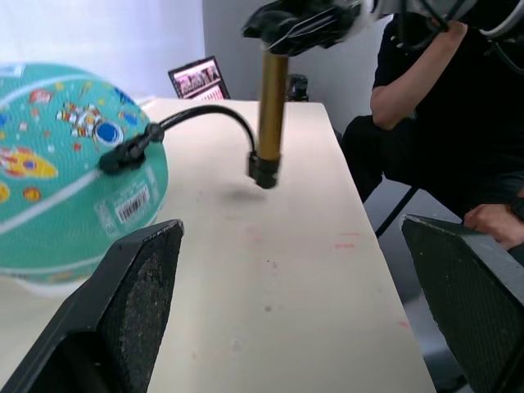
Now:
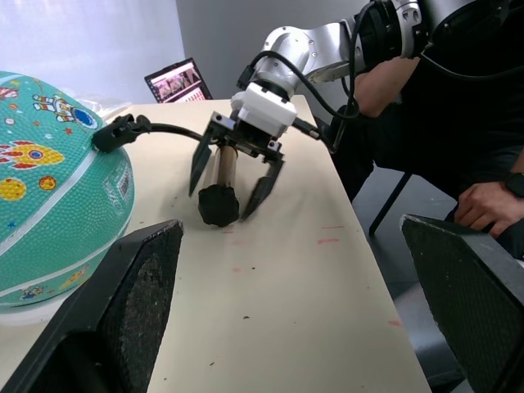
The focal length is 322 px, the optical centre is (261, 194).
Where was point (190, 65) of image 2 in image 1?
[211, 63]
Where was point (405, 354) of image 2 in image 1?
[412, 356]
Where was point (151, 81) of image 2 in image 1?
[174, 76]
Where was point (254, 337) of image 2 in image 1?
[273, 326]
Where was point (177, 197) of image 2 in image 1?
[201, 192]
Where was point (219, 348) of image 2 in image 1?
[242, 333]
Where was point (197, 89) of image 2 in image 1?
[216, 87]
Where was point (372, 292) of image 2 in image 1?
[382, 295]
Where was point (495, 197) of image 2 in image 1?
[500, 219]
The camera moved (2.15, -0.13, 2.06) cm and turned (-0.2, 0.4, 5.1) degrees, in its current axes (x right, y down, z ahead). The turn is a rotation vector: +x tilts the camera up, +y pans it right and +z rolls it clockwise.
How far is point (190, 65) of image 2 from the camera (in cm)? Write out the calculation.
Match in image 1: (211, 63)
Lens distortion: small
With the camera's turn undone = (211, 63) rotated by (0.2, -0.4, -5.1) degrees = (197, 67)
Disparity in x = 197 - 190 = 7 px, too small to triangulate
Depth ~ 106.2 cm
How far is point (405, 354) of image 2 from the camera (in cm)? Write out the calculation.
Match in image 1: (412, 356)
Lens distortion: small
With the camera's turn undone = (412, 356) rotated by (0.2, -0.4, -5.1) degrees = (423, 340)
Disparity in x = 423 - 405 = 18 px
Pixels from centre = 423 - 261 = 162 px
Depth = (focal length * move right - pixels from centre * move ahead) / disparity = (322 * 2.15 - 162 * 2.06) / 18 = (692.3 - 333.72) / 18 = 358.58 / 18 = 19.9 cm
